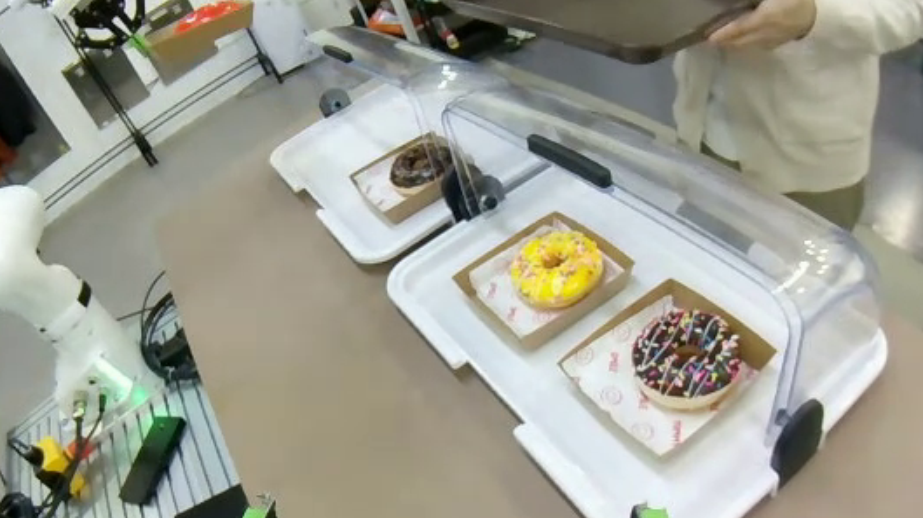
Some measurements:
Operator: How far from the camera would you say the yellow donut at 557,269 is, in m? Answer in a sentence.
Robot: Relative to the camera, the yellow donut at 557,269 sits at a depth of 0.614 m.
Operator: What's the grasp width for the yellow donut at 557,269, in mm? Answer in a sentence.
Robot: The real-world width of the yellow donut at 557,269 is close to 91 mm.
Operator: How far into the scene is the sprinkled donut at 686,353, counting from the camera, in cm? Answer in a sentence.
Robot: In this image, the depth of the sprinkled donut at 686,353 is roughly 49.3 cm.
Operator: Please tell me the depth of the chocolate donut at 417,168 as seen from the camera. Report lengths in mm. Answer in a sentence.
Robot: Seen from the camera, the chocolate donut at 417,168 lies at a depth of 839 mm.
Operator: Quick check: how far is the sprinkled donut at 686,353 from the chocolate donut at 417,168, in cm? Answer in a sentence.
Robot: The distance of the sprinkled donut at 686,353 from the chocolate donut at 417,168 is about 48.2 cm.
